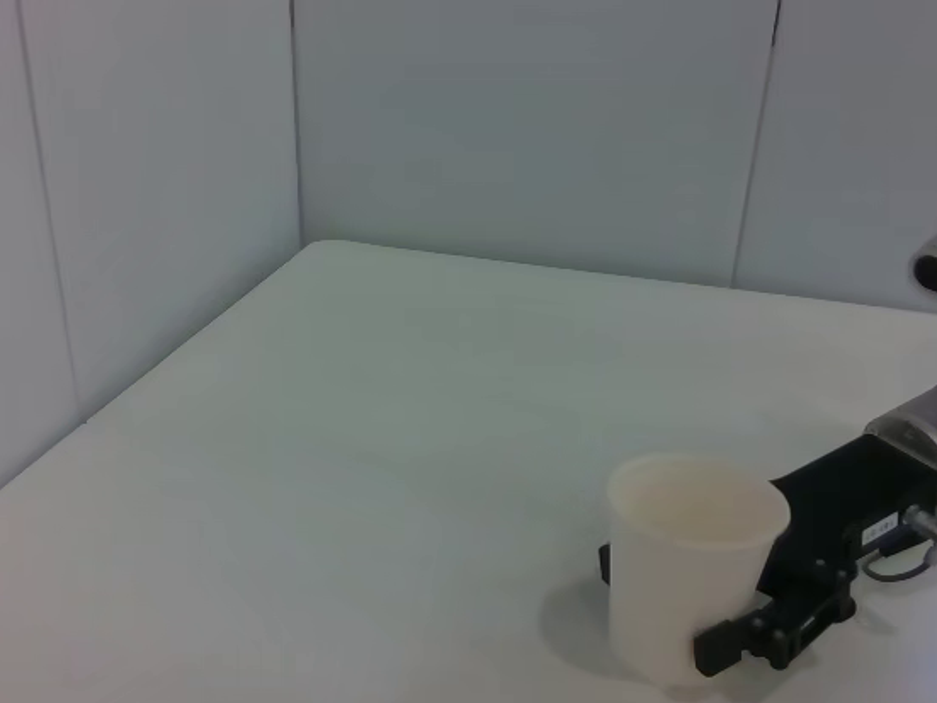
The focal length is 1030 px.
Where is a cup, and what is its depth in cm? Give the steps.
Location: (698, 526)
Edge pixels: (626, 663), (718, 460)
Apparent span = sqrt((718 - 626)^2 + (663 - 460)^2) = 223 px
Physical span ≈ 9.9 cm
Distance from the camera = focal length * physical span / apparent span = 1030 * 9.9 / 223 = 45.7 cm
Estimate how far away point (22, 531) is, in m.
0.535
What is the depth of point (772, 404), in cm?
69.8
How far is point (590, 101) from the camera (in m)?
0.834
